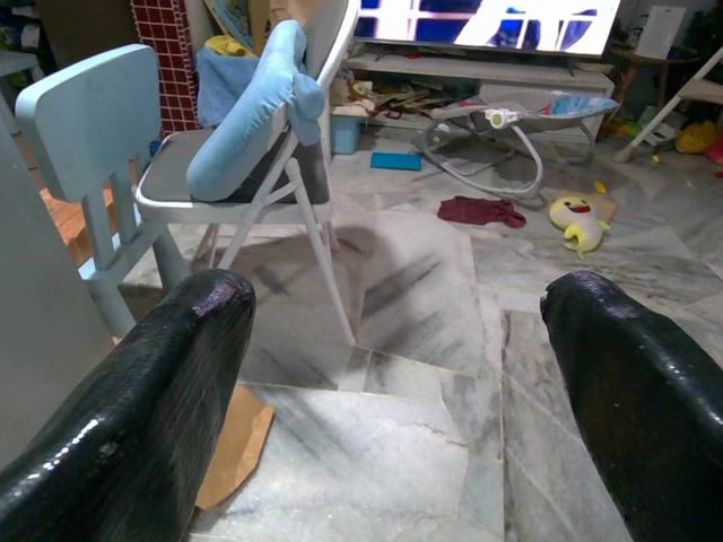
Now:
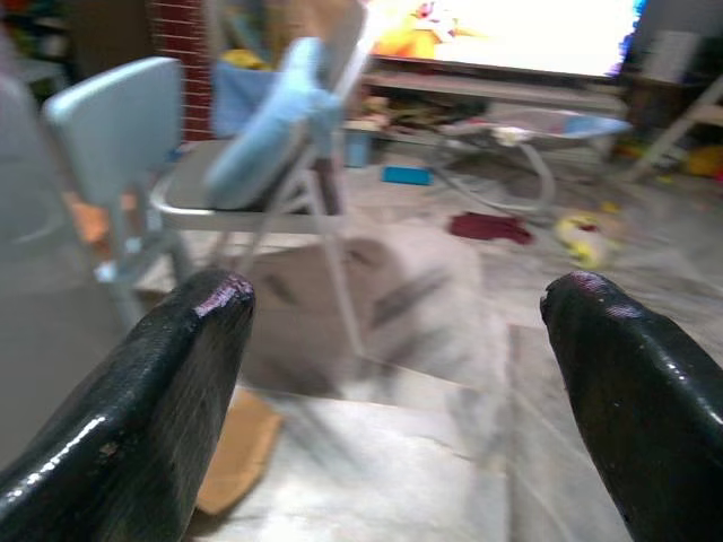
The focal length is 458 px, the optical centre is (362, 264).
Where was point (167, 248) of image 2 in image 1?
[151, 243]
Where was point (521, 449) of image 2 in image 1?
[516, 434]
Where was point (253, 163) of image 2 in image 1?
[235, 152]
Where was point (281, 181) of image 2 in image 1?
[266, 170]
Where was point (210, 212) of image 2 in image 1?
[194, 205]
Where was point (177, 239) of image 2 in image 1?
[162, 233]
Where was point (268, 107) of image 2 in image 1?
[250, 94]
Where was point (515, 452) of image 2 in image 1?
[510, 437]
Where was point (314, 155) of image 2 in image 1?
[299, 142]
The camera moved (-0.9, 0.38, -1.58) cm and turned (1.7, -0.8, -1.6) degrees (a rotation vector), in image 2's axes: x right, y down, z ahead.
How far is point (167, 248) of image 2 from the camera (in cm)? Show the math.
In image 1: (151, 243)
Lens distortion: small
Without the rotation = (151, 243) rotated by (-1.7, 0.8, 1.6) degrees = (159, 251)
Parallax in x = 159 - 167 = -8 px, too small to triangulate
Depth ≈ 103.9 cm
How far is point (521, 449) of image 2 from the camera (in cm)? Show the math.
In image 1: (516, 434)
Lens distortion: small
Without the rotation = (516, 434) rotated by (-1.7, 0.8, 1.6) degrees = (520, 455)
Parallax in y = 455 - 449 = 6 px, too small to triangulate
Depth ≈ 94.7 cm
